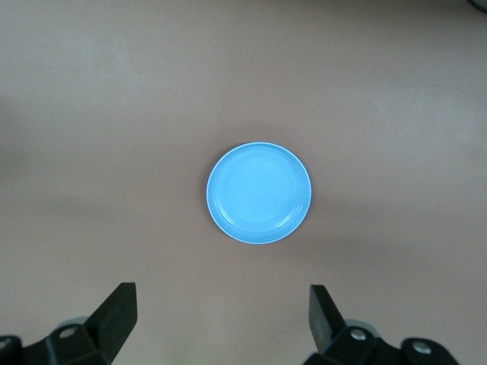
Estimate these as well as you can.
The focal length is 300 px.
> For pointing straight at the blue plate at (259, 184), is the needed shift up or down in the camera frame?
Up.
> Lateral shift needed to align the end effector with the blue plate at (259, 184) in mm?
42 mm right.
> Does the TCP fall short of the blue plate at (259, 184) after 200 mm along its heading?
Yep.
